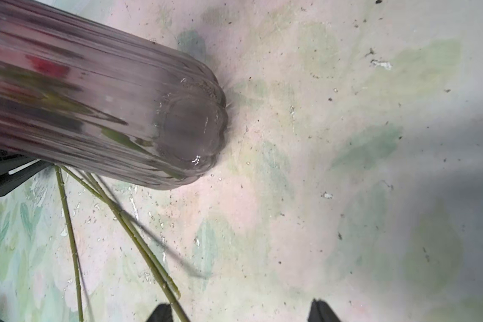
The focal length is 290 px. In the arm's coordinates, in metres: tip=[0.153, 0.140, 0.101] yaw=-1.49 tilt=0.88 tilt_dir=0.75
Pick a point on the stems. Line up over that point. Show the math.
Stems: pixel (130, 224)
Where the gripper would land: (329, 268)
Error right in the picture ≈ -0.192 m
Error up in the picture ≈ 0.020 m
Picture right, in the arm's axes = (cos(yaw), sin(yaw)) = (cos(-1.49), sin(-1.49)) = (0.081, -0.997)
Picture up, in the arm's axes = (-sin(yaw), cos(yaw)) = (0.997, 0.081)
Move = error right * picture right + error up * picture up = -0.192 * (0.081, -0.997) + 0.020 * (0.997, 0.081) = (0.004, 0.193) m
New position = tip + move = (0.153, 0.140) + (0.004, 0.193) = (0.157, 0.333) m
Length of the move = sqrt(0.004^2 + 0.193^2) = 0.193 m
Lined up to begin with (within 0.02 m)? 0.193 >= 0.02, so no
